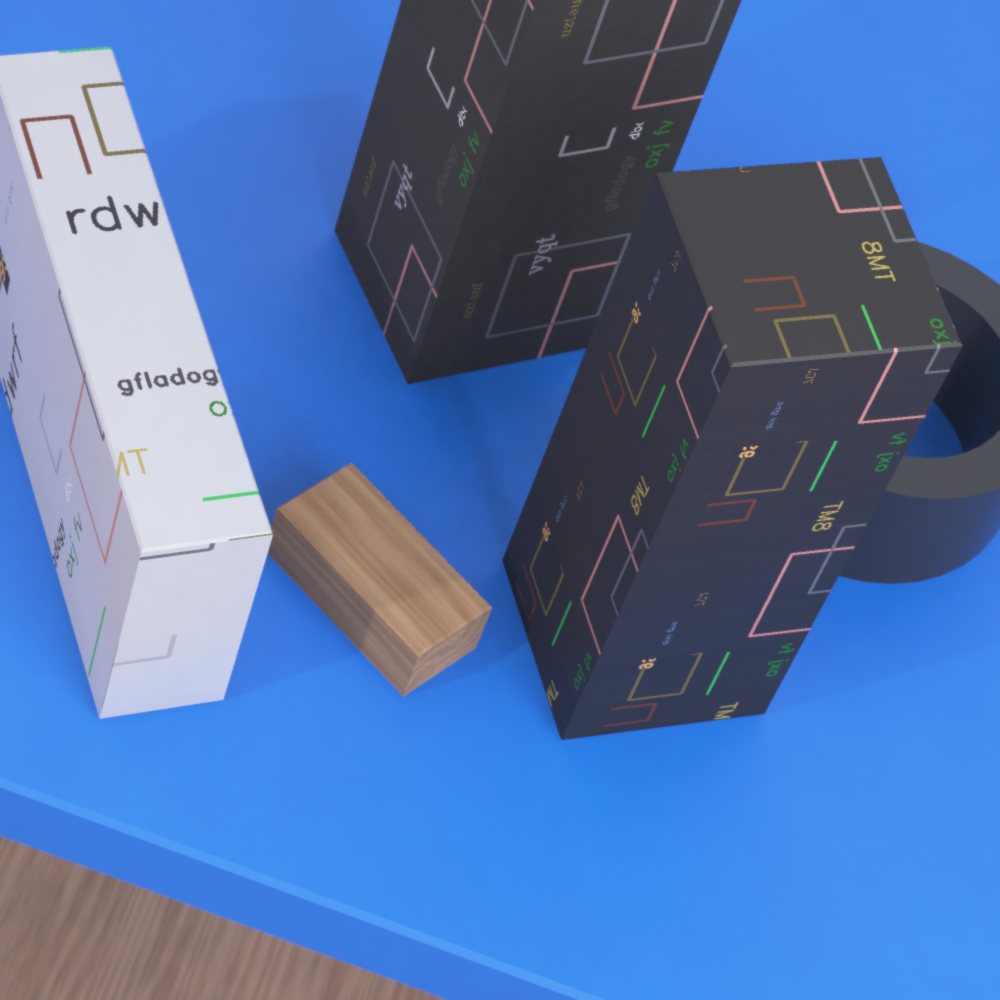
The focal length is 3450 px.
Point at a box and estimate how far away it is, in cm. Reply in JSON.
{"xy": [119, 394], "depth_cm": 98.0}
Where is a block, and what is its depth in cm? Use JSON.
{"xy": [377, 578], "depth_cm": 104.3}
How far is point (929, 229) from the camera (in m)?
1.214
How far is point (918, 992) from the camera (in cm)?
103.0
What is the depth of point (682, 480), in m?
0.945
